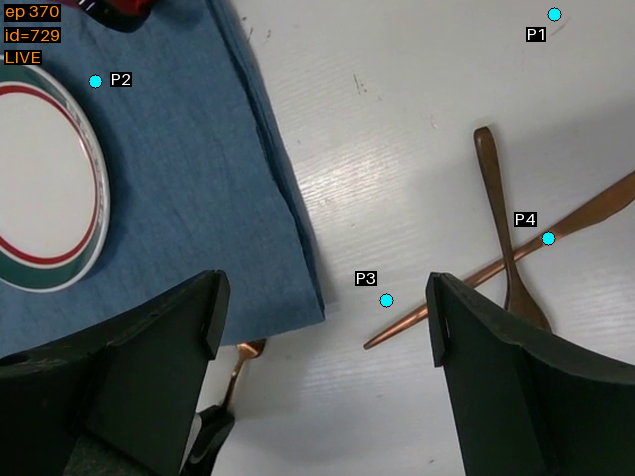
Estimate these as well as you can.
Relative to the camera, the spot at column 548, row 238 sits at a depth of 26.6 cm.
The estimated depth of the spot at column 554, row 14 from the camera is 23.8 cm.
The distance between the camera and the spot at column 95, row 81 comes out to 35.1 cm.
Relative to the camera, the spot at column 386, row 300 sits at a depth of 31.5 cm.
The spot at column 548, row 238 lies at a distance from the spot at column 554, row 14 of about 13.0 cm.
